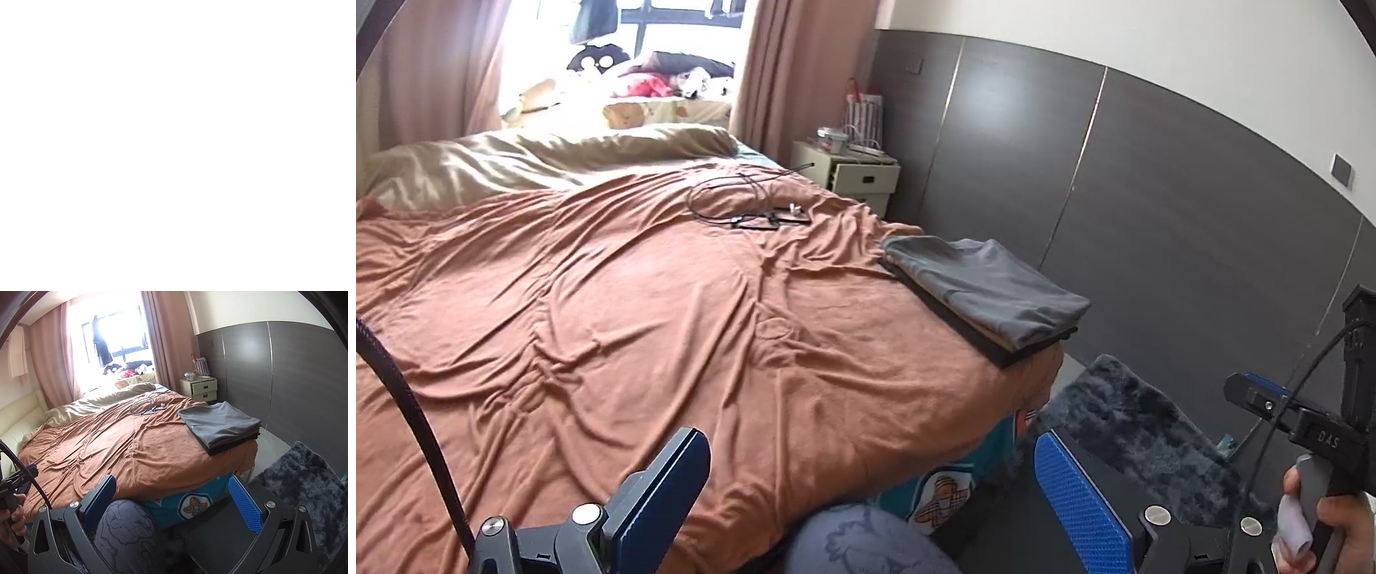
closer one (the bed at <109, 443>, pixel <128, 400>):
The bed at <109, 443>
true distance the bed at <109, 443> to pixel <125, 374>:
1.34 meters
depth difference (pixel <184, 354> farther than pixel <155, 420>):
0.67 meters
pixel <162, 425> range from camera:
0.68 meters
